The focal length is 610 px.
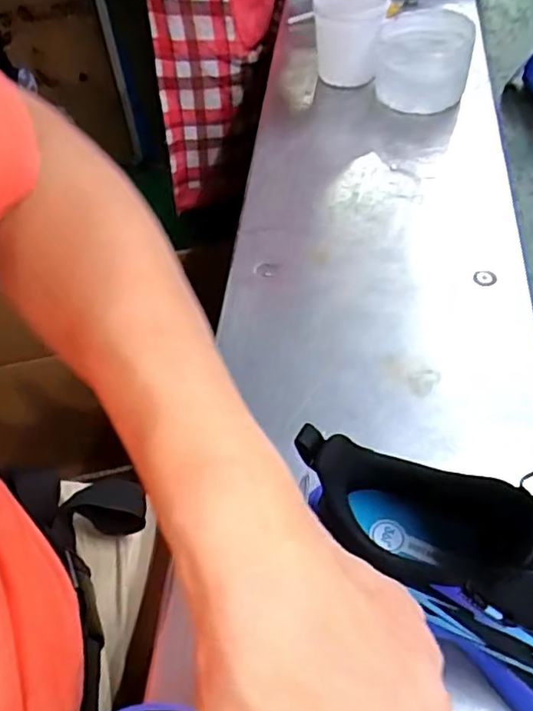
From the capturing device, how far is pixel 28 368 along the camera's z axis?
935mm

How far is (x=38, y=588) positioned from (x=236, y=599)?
0.19 meters

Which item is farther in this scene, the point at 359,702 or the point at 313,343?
the point at 313,343

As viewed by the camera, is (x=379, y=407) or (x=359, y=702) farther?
(x=379, y=407)

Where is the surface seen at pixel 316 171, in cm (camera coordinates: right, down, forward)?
(4.8, -17.8, 59.9)

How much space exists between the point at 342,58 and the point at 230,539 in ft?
2.13

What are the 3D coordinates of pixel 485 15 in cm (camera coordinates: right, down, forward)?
(27.6, -42.9, 79.5)

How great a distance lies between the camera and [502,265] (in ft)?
1.69

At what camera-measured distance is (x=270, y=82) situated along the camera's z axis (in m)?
0.71

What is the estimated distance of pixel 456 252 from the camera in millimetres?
510

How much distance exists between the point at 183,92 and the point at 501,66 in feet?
1.31

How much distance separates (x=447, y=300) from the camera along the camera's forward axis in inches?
18.91

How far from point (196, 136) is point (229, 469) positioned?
796mm

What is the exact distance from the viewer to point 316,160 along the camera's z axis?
611 mm

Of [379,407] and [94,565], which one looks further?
[379,407]

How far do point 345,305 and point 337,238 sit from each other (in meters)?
0.08

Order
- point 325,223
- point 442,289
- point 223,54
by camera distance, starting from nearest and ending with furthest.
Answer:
point 442,289 < point 325,223 < point 223,54

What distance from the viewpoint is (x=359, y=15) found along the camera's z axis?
628 millimetres

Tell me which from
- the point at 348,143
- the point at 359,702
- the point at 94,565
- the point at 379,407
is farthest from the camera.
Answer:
the point at 348,143

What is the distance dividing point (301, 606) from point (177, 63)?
30.88 inches

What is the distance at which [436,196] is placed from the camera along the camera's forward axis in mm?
566

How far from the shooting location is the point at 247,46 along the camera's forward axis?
85.5 cm

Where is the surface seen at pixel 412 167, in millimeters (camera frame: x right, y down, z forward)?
(138, -178, 593)
